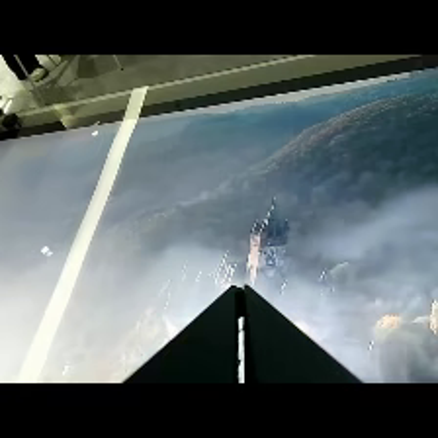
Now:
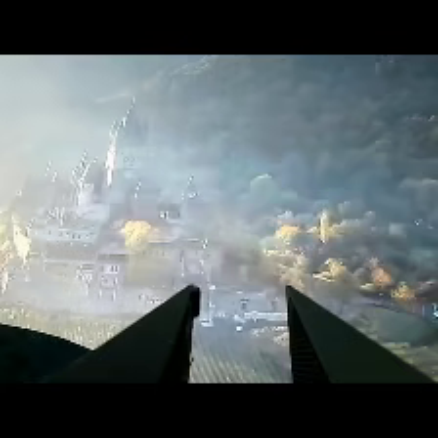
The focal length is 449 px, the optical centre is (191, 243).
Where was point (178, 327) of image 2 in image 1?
on the gripper
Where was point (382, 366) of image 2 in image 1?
on the gripper
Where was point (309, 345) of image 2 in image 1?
on the gripper
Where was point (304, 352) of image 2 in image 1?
on the gripper
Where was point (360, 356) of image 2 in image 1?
on the gripper
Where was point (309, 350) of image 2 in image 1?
on the gripper
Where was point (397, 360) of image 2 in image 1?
on the gripper
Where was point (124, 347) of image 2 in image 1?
on the gripper
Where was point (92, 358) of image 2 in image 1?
on the gripper
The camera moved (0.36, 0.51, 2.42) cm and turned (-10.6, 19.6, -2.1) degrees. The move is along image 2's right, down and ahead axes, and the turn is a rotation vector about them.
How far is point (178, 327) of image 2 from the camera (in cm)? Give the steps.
Match in image 1: it moves with the camera, so can't triangulate
Estimated depth ≈ 13.0 cm
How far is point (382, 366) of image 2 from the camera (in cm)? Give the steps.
Match in image 1: it moves with the camera, so can't triangulate
Estimated depth ≈ 10.5 cm
